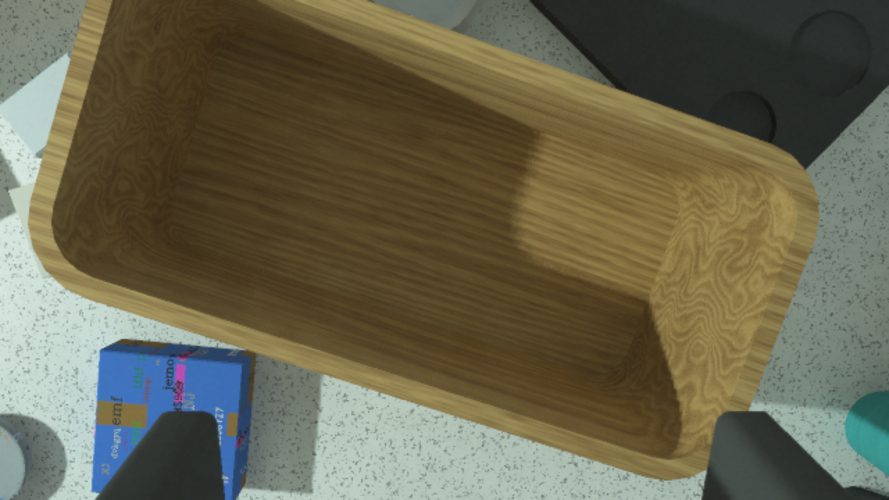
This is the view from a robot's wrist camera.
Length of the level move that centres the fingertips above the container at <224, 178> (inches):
1.3 in
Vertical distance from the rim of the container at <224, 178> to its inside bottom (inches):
4.5 in
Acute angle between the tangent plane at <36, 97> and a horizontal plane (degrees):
0°
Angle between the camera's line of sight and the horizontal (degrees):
84°
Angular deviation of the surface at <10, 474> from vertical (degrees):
90°
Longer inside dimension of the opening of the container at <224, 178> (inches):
10.2 in
